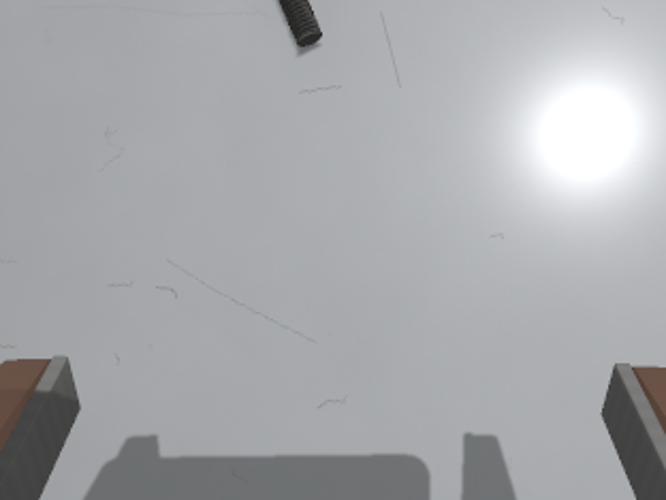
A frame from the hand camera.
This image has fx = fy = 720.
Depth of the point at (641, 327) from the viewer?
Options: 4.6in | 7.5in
7.5in

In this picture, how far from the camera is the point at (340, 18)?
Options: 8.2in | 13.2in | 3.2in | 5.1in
8.2in

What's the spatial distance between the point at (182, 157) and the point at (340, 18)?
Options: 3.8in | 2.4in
2.4in

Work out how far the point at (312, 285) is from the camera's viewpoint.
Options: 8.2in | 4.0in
8.2in

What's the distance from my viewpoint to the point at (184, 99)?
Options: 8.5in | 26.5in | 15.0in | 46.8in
8.5in

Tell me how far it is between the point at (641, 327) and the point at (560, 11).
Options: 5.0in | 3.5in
3.5in

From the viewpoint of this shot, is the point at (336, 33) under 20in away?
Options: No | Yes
Yes

